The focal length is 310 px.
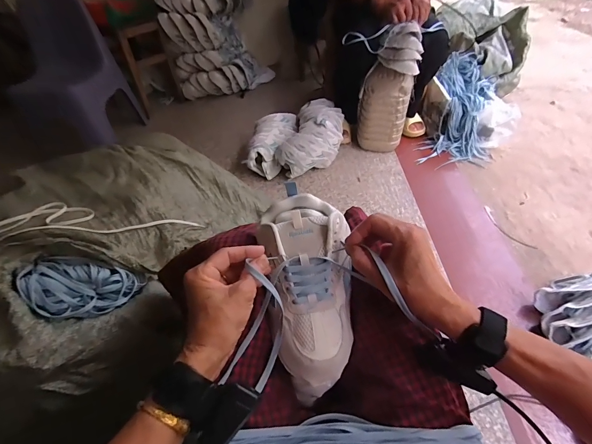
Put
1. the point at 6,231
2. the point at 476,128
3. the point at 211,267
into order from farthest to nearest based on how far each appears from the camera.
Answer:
the point at 476,128 → the point at 6,231 → the point at 211,267

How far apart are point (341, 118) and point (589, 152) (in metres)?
1.11

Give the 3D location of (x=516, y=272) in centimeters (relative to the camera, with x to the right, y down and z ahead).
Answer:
(62.1, 14.2, 88.5)

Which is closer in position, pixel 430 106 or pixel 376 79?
pixel 376 79

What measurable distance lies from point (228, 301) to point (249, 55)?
1.94 metres

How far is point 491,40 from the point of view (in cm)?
148.2

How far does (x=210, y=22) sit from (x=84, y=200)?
1224 millimetres

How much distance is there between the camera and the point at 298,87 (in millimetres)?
1767

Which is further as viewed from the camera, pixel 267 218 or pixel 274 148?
pixel 274 148

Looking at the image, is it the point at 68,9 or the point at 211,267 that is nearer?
the point at 211,267

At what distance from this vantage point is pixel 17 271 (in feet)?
1.61

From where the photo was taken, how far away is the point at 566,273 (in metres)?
0.92

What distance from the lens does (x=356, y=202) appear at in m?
1.12

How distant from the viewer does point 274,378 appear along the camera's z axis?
37.1 cm

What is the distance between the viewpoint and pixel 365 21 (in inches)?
45.31

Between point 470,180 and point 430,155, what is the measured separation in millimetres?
186

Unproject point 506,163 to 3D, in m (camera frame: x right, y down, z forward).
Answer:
(0.871, -0.244, 1.300)

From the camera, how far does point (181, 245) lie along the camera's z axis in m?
0.70

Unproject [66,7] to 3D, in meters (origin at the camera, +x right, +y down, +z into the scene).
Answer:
(-0.878, -0.821, 1.204)

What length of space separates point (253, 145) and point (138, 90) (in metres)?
0.81

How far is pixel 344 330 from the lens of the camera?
38.1 centimetres

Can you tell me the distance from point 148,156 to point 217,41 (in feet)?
3.26

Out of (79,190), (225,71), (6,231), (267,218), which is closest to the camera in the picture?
(267,218)
